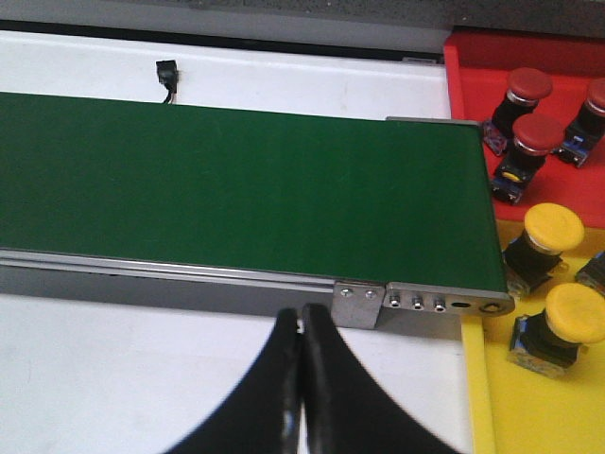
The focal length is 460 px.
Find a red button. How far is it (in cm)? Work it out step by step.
Position in the image: (527, 82)
Edge pixels: (508, 83), (551, 83)
Apparent span = 551 - 508 = 43 px
Physical span ~ 3.6 cm
Distance = focal length * physical span / apparent span = 460 * 3.6 / 43 = 38.5 cm
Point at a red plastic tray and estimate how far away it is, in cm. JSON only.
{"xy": [479, 56], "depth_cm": 51.5}
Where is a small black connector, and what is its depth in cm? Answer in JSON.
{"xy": [166, 71], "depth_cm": 50.3}
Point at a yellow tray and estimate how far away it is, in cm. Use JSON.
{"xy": [526, 411], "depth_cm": 31.5}
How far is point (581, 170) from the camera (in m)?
0.443
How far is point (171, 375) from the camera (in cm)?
33.2
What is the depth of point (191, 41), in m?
0.555
